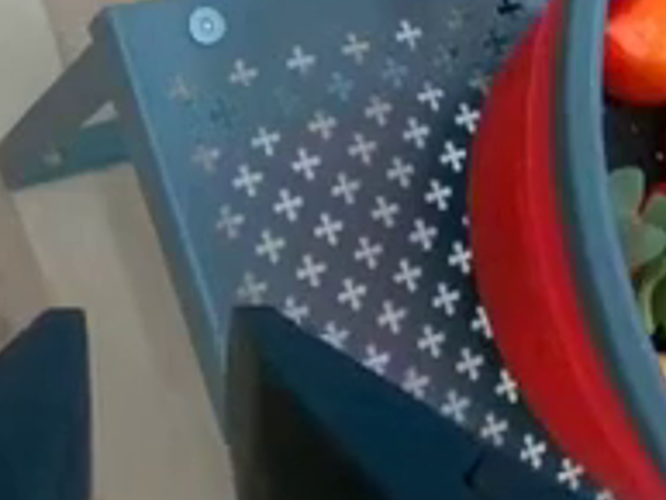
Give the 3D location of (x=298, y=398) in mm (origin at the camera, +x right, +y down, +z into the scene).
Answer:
(-3, 11, 85)

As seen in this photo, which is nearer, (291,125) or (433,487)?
(433,487)

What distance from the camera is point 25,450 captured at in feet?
0.243

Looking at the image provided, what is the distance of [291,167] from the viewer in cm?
26.7

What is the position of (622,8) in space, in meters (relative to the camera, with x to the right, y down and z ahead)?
(0.066, -0.057, 0.283)

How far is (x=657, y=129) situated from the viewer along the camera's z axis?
303 millimetres

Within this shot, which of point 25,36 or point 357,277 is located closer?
point 357,277

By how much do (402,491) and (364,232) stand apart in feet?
0.660

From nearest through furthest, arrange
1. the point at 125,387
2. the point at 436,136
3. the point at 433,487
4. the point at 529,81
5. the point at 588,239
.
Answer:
the point at 433,487, the point at 588,239, the point at 529,81, the point at 436,136, the point at 125,387

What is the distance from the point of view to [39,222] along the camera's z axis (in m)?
0.373

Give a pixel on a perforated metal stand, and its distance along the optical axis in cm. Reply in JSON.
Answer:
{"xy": [322, 163], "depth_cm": 27.1}

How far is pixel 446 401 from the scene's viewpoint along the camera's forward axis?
0.275 m

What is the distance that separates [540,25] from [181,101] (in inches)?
3.08

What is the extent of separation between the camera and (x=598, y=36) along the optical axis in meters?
0.206

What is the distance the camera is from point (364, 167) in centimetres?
27.6

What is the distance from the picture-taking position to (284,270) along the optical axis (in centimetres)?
26.1

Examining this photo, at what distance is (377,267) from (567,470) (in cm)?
6.5

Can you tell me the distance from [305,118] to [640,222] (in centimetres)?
7.5

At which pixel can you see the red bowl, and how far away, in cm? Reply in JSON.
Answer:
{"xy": [598, 301], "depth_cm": 19.9}
